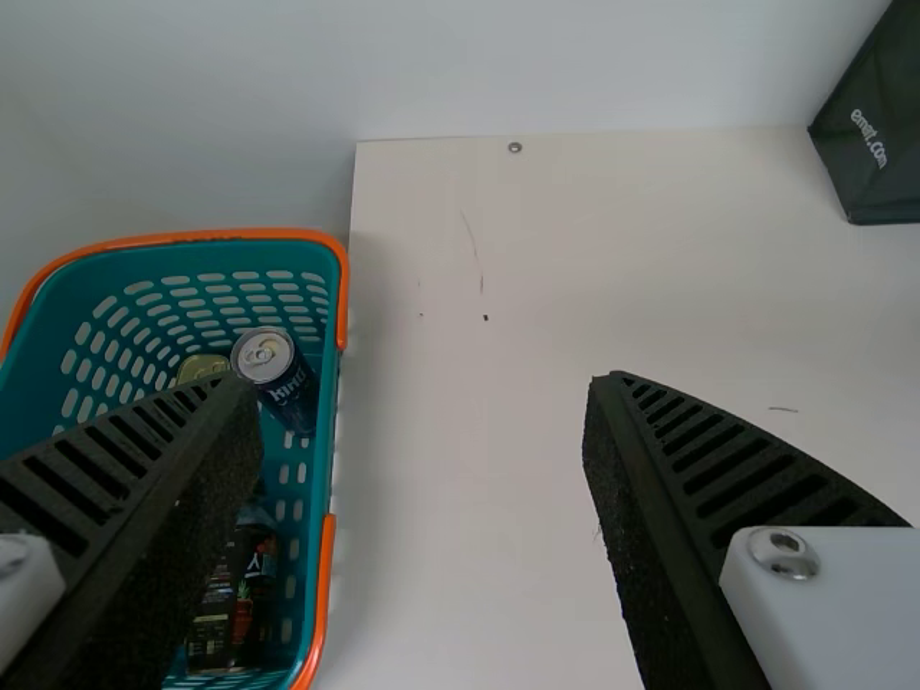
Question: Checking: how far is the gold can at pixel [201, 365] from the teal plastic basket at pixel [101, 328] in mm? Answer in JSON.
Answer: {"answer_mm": 103}

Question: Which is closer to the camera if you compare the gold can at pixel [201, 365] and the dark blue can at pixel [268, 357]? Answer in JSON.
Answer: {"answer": "dark blue can"}

